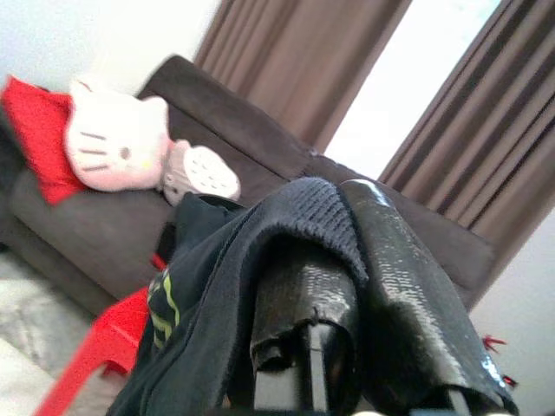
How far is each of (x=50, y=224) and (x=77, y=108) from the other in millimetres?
353

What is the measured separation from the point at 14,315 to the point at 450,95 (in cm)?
179.8

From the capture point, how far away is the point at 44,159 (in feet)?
3.25

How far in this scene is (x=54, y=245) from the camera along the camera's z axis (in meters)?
1.05

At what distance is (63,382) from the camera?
734 mm

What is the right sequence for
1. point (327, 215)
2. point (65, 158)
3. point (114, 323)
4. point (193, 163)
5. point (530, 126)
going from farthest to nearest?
point (530, 126)
point (193, 163)
point (65, 158)
point (114, 323)
point (327, 215)

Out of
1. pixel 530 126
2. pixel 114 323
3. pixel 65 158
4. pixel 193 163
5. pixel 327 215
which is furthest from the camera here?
pixel 530 126

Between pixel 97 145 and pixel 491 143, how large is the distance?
153.2 centimetres

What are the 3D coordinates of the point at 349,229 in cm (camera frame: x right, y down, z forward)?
(1.3, 0.4, 6.5)

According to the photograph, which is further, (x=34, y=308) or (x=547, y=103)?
(x=547, y=103)

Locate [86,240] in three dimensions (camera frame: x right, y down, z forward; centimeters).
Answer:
(-55.8, 10.2, 101.6)

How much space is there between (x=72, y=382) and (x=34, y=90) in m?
0.80

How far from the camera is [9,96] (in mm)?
961

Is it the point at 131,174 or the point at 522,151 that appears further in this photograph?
the point at 522,151

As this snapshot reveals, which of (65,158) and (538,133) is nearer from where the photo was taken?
(65,158)

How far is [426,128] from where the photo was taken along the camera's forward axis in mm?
1548

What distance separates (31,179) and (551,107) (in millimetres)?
1924

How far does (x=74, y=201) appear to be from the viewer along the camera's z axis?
1035mm

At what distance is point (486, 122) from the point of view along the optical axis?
4.846ft

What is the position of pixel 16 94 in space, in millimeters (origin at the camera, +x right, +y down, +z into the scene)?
(-730, -312, 972)

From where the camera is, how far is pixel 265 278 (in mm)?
62

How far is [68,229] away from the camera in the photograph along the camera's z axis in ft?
3.36

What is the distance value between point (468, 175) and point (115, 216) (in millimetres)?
1444
